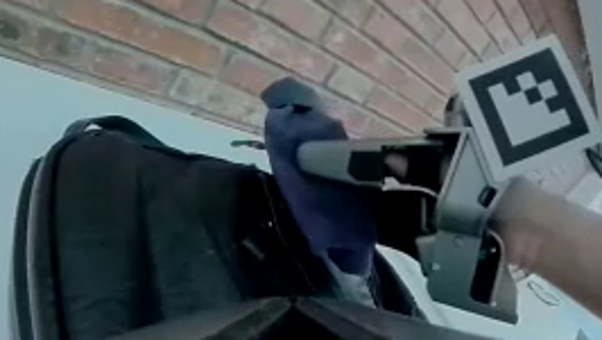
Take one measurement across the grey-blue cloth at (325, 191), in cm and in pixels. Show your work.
Real span ≈ 17.2 cm
Opposite edges: (281, 80), (359, 276)
Apparent span = sqrt((359 - 281)^2 + (276 - 80)^2) = 211 px
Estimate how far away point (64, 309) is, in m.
0.097
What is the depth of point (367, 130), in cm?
74.2
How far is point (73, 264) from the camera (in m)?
0.112
